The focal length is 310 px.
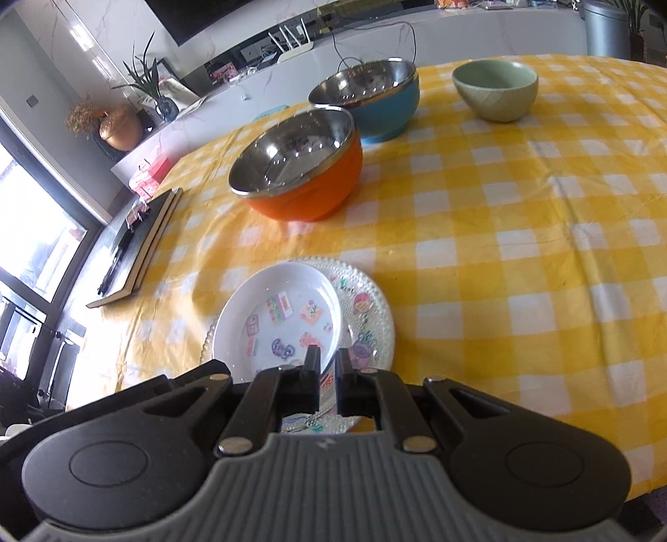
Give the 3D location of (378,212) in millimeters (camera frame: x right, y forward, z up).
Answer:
(45, 271, 61)

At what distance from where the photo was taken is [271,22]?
1.241 meters

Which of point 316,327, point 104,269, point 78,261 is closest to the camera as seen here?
point 316,327

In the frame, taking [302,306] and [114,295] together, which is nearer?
[302,306]

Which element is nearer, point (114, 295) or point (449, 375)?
point (449, 375)

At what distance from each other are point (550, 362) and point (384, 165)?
243 millimetres

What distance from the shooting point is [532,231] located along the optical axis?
0.651 ft

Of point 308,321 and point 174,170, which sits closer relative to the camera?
point 308,321

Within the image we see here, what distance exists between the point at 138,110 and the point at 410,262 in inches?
94.11

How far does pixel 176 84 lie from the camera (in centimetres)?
147.8

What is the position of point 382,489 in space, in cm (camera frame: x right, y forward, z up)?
(0.9, 4.3, -3.5)

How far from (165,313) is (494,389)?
328 mm

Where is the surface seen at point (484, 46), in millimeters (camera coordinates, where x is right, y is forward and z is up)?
(734, 1014, 1099)

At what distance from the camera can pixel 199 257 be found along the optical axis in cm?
34.7

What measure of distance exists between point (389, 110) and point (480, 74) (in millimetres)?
136

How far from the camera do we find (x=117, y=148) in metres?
1.749

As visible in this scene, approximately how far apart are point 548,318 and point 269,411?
181 mm

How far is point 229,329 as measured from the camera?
18.5 cm

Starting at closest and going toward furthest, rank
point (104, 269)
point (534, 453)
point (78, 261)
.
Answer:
point (534, 453), point (104, 269), point (78, 261)

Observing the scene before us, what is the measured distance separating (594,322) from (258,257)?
0.291 meters

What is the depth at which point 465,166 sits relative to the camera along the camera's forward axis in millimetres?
261

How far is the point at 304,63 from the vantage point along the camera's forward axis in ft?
4.097

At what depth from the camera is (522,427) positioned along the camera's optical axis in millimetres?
56
